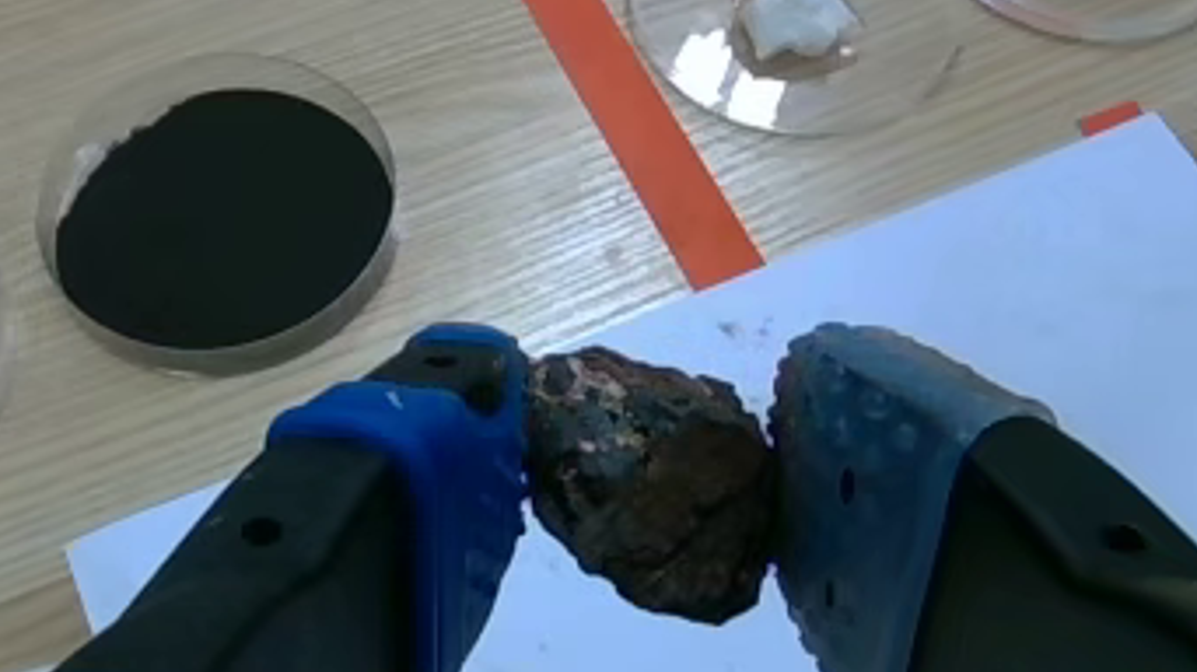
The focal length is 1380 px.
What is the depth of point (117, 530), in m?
0.311
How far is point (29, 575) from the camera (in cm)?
30.7
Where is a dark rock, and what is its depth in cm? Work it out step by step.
Position in the image: (649, 460)
Opposite edges: (531, 460), (772, 508)
Apparent size = sqrt((772 - 531)^2 + (508 - 460)^2) = 246 px
Physical size ≈ 2.6 cm
Depth = focal length * physical size / apparent size = 1380 * 2.6 / 246 = 14.6 cm
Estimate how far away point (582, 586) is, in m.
0.306
